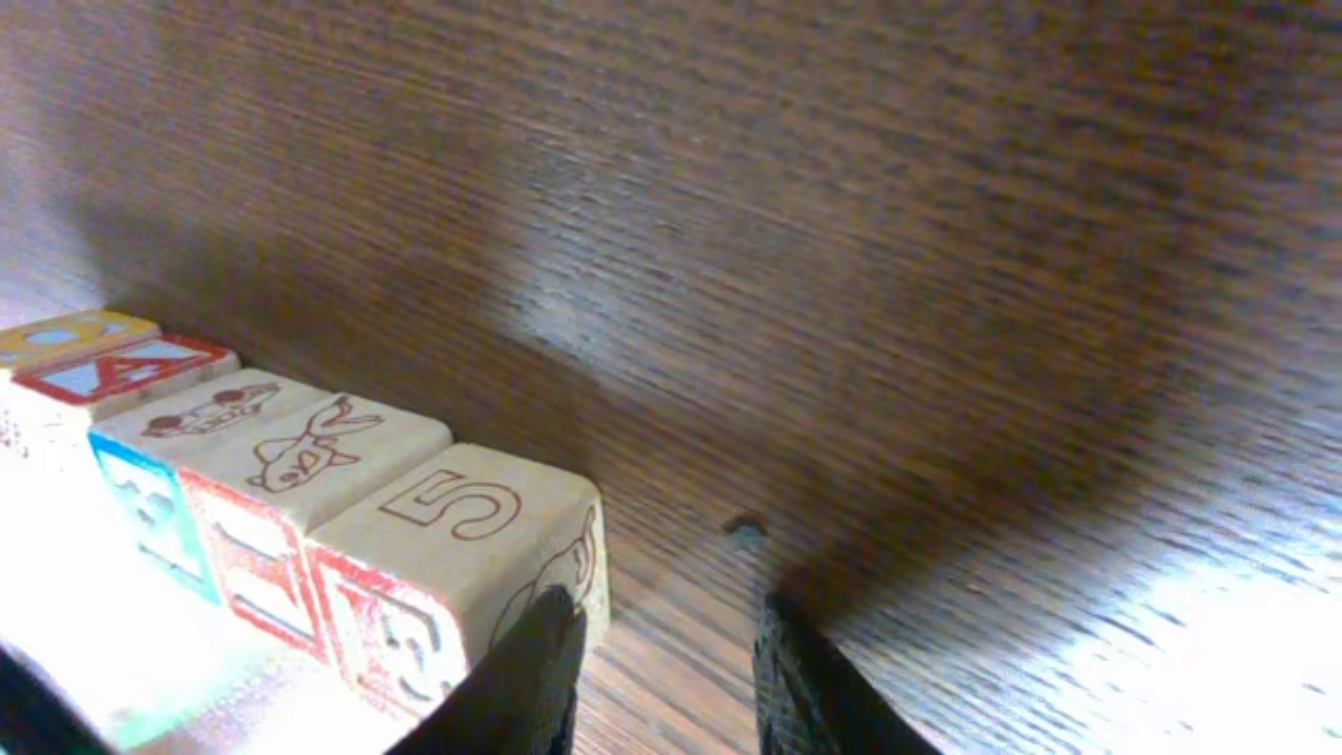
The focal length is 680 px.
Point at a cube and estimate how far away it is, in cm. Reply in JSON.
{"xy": [170, 430], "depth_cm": 11.6}
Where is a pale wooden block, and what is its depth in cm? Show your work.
Position in the image: (441, 556)
Edge pixels: (328, 624), (600, 514)
Apparent span = sqrt((600 - 328)^2 + (624 - 514)^2) = 293 px
Real span ≈ 4.1 cm
Distance from the camera = focal length * real span / apparent span = 680 * 4.1 / 293 = 9.5 cm
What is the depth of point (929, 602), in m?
0.083
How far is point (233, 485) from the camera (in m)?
0.100
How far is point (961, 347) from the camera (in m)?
0.070
